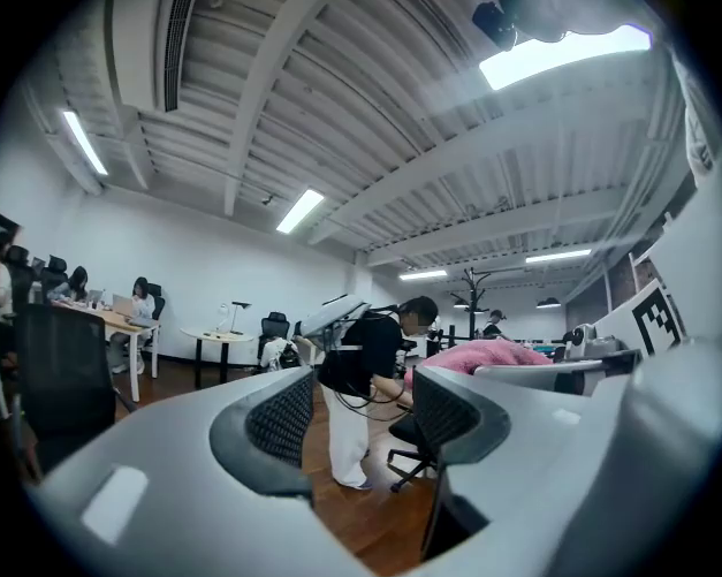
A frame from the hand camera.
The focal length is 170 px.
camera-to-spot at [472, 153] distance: 1.16 meters.
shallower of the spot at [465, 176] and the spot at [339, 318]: The spot at [339, 318].
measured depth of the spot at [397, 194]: 1.82 meters.
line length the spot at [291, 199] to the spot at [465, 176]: 2.53 meters.
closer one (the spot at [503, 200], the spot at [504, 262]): The spot at [503, 200].
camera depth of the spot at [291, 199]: 2.52 meters.
